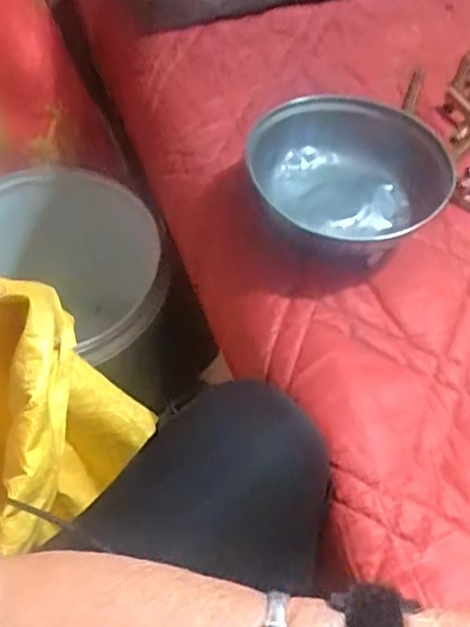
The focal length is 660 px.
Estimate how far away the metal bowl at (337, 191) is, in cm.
48.6
